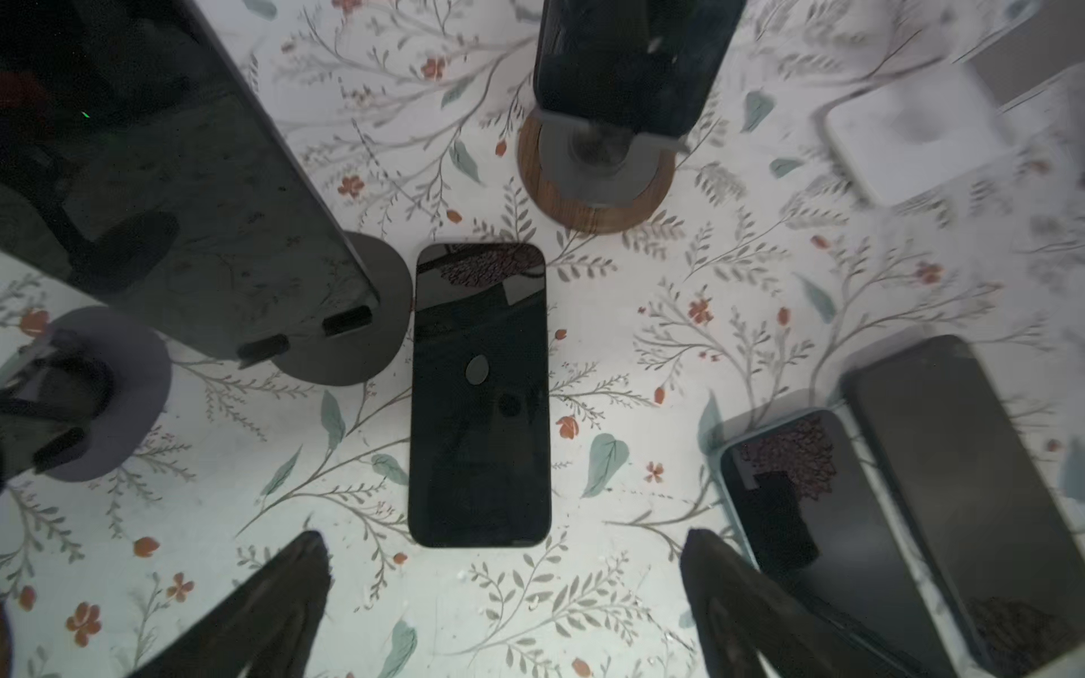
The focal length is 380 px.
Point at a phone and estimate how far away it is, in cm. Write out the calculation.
Location: (480, 401)
Edge pixels: (412, 395), (548, 395)
Span in the image = 548 - 412 = 136 px
Physical span ≈ 7.2 cm
Distance = focal length · physical span / span in the image = 380 · 7.2 / 136 = 20.1 cm
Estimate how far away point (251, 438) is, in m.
0.199
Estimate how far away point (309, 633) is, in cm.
8.5
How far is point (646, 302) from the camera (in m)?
0.216
